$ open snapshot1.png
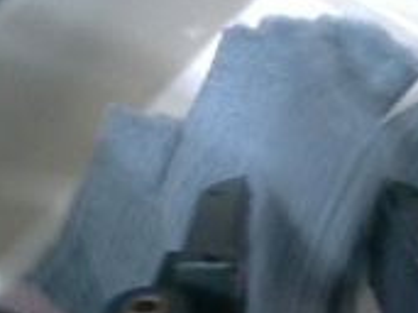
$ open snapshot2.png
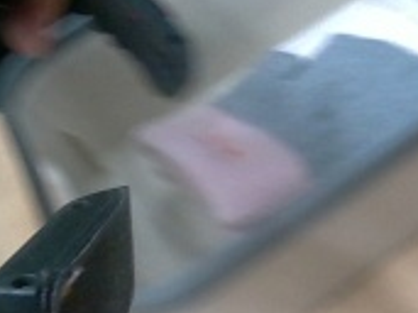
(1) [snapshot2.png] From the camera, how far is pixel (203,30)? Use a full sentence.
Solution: The estimated depth of pixel (203,30) from the camera is 340 mm.
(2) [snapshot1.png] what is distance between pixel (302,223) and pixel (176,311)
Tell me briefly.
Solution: Straight-line distance, pixel (302,223) to pixel (176,311): 43 mm.
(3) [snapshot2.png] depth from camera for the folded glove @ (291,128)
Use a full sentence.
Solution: Relative to the camera, the folded glove @ (291,128) sits at a depth of 292 mm.
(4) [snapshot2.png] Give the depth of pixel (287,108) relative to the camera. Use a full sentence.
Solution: Along the camera's viewing axis, pixel (287,108) is 301 mm out.
